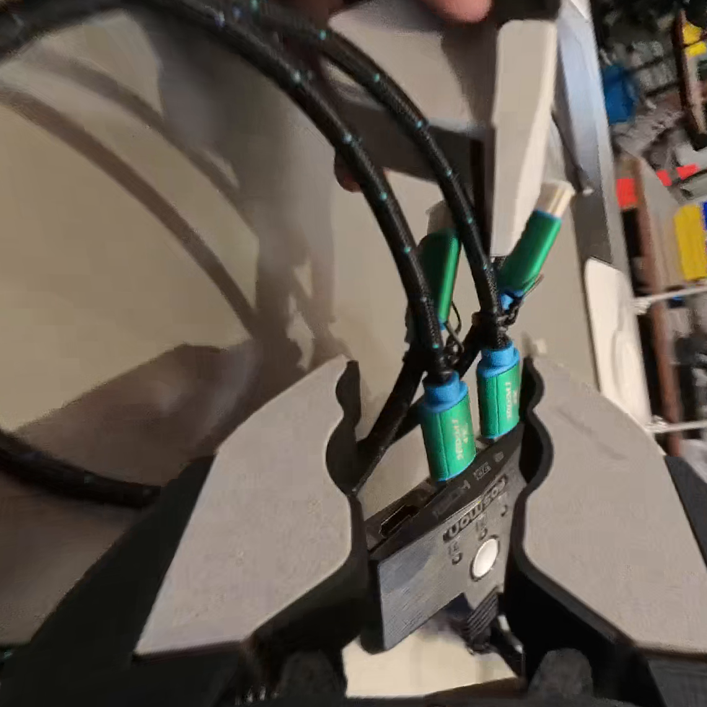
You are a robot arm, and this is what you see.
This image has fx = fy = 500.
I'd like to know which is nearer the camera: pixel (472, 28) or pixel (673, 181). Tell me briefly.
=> Should be pixel (472, 28).
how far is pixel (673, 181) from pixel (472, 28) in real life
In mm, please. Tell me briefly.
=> Somewhere around 3677 millimeters.
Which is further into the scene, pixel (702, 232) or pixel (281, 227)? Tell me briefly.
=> That would be pixel (702, 232).
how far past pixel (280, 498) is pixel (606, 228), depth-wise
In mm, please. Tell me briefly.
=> By about 450 millimeters.
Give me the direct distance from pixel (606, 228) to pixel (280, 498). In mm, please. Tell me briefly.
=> I'd say 567 millimeters.
